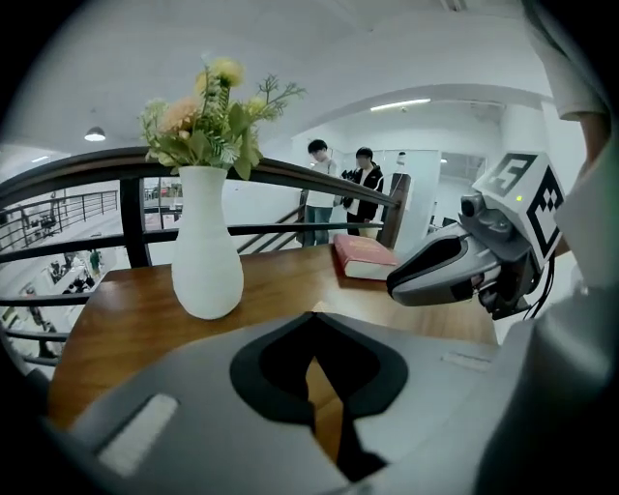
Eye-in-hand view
Input: Can you measure point [198, 233] to point [437, 322], in inches?
Output: 16.3 in.
Input: Estimate, in the real 3D scene, the distance from point [213, 305] to point [404, 313]. In inches, please.
Output: 12.7 in.
Input: Are the camera and point [437, 322] separated by more than 4 in? Write 1 for yes and 0 for no.
Output: 1
Input: How far away does point [433, 147] sit from the point where this was shot, in inches?
Output: 78.5 in.
Input: Which of point [404, 313] and point [213, 305] is at the greater distance from the camera?
Output: Point [404, 313].
Input: which of point [346, 260] and point [397, 128] does the camera see from farther away
Output: Point [397, 128].
